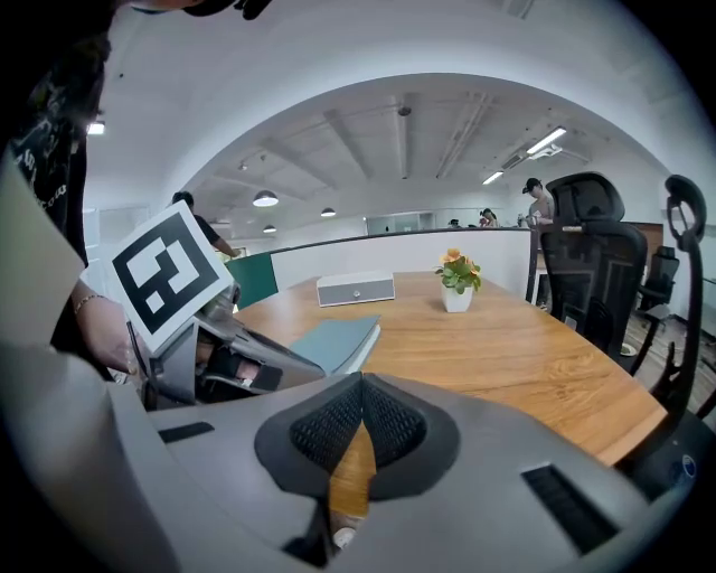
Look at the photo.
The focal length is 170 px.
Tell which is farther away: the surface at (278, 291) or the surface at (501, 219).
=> surface at (501, 219)
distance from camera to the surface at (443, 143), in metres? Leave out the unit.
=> 3.27
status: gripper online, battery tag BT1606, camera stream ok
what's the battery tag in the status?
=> BT1606
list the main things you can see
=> A potted plant, a grey and white box, a folder or notebook, a black-and-white marker, office chairs, a wooden table and a few people.
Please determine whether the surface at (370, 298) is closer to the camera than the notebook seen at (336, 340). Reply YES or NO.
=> NO.
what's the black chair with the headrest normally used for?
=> It's for sitting on, usually while working at a desk.
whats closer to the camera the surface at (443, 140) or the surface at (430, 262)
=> surface at (430, 262)
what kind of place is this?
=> It looks like an open office with a wooden desk and a low partition.
